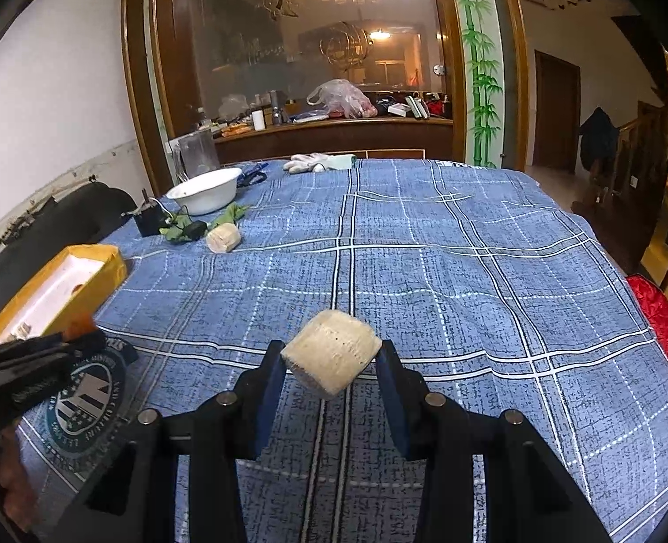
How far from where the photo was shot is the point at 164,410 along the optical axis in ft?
0.491

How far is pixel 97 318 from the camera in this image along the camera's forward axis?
237 mm

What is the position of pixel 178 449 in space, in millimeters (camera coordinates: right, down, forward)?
(-48, 55, 60)

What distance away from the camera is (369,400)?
0.154 m

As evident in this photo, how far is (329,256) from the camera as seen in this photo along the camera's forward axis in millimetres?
286

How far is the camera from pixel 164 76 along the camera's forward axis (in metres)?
0.826

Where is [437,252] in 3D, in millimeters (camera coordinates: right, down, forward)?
(110, -21, 274)

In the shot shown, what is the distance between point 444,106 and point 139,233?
974 millimetres

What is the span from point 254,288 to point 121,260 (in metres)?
0.228

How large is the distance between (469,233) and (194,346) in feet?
1.062

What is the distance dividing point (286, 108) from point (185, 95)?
1.873ft

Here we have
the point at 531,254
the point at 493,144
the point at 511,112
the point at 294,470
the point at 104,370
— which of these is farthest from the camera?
the point at 493,144

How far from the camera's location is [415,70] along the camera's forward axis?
2.586ft

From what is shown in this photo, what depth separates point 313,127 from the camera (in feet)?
2.764

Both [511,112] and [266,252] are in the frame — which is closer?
[266,252]

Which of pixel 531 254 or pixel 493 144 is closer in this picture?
pixel 531 254

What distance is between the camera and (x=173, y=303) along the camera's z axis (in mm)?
251

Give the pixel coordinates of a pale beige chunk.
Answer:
(331, 357)
